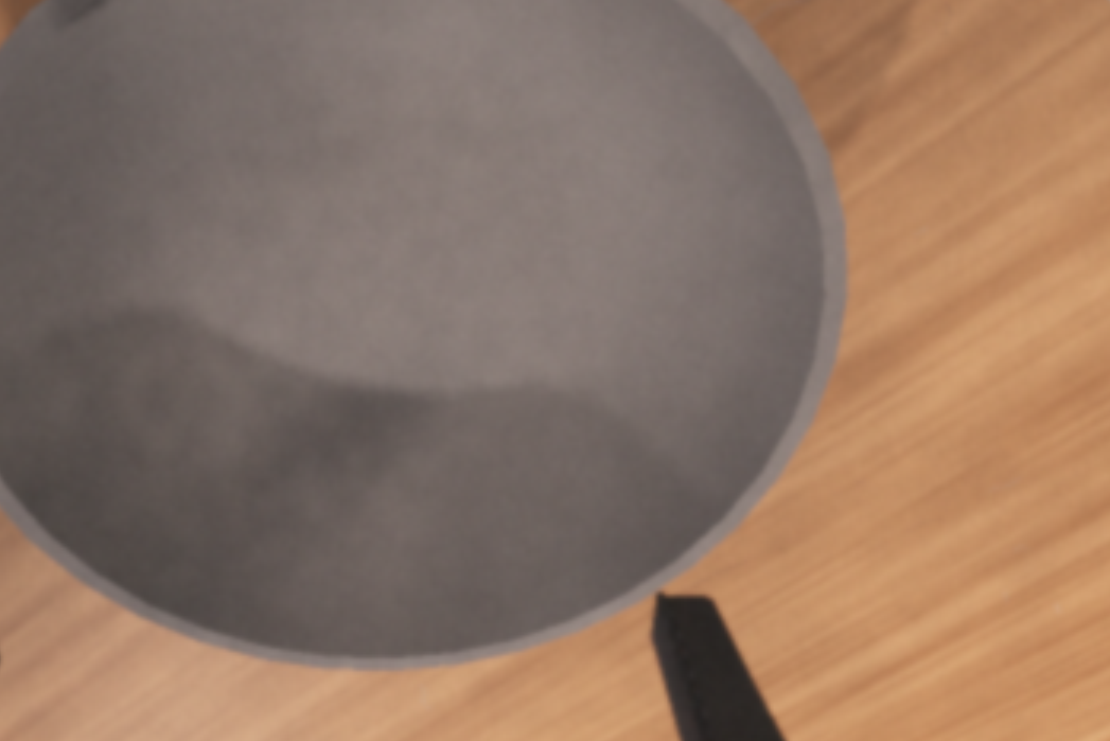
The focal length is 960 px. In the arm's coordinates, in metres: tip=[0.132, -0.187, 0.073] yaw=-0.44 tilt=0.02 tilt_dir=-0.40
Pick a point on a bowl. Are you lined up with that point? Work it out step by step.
Bowl: pixel (380, 271)
Where the gripper would land: (341, 324)
Error right in the image ≈ 0.006 m
Error up in the image ≈ 0.008 m
Image right, in the arm's axes = (cos(yaw), sin(yaw)) = (cos(-0.44), sin(-0.44)) = (0.905, -0.426)
Image up, in the arm's axes = (-sin(yaw), cos(yaw)) = (0.426, 0.905)
Move = error right * image right + error up * image up = 0.006 * (0.905, -0.426) + 0.008 * (0.426, 0.905) = (0.009, 0.005) m
Goal = tip + move = (0.132, -0.187) + (0.009, 0.005) = (0.141, -0.182) m
Length of the move = sqrt(0.009^2 + 0.005^2) = 0.010 m
Lined up (within 0.02 m)? 0.010 < 0.02, so yes
